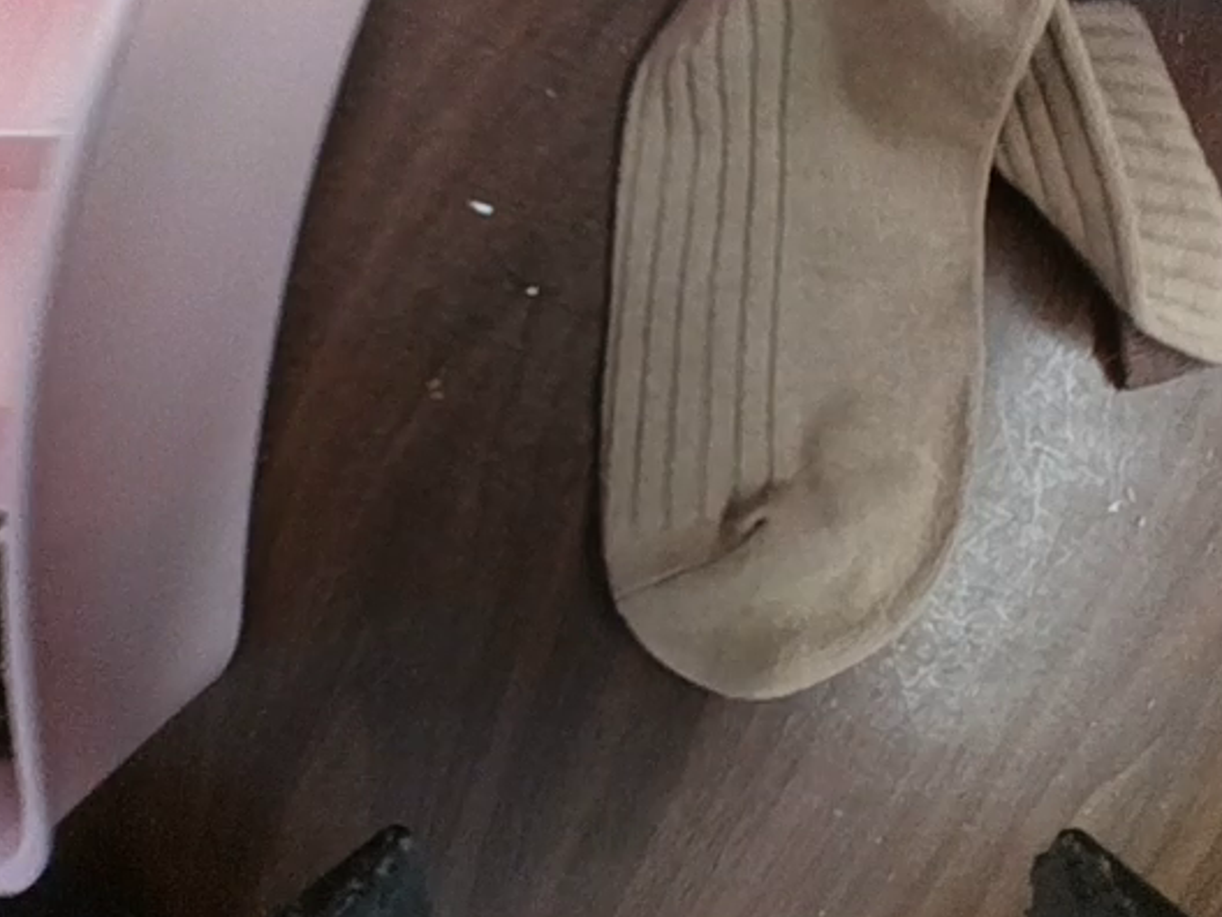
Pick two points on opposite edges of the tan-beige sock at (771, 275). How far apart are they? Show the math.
Actual size ≈ 7.7 cm
Edge pixels: (617, 246), (981, 315)
Size in pixels = √((981 - 617)² + (315 - 246)²) = 370 px
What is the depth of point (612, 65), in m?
0.150
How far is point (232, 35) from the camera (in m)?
0.095
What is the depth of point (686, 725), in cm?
16.7
